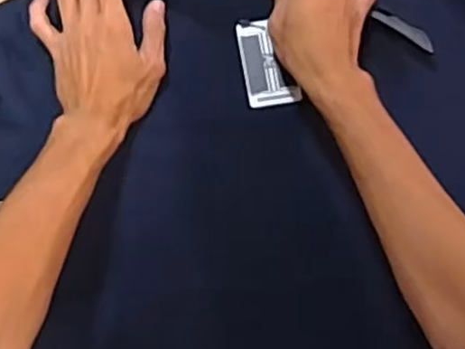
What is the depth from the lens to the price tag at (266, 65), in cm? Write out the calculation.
Edges: (259, 20), (277, 106)
True size across the line of sight: about 8.3 cm
Apparent size = sqrt((277 - 259)^2 + (106 - 20)^2) = 88 px
Focal length: about 670 px
Distance = focal length * true size / apparent size = 670 * 8.3 / 88 = 63.2 cm
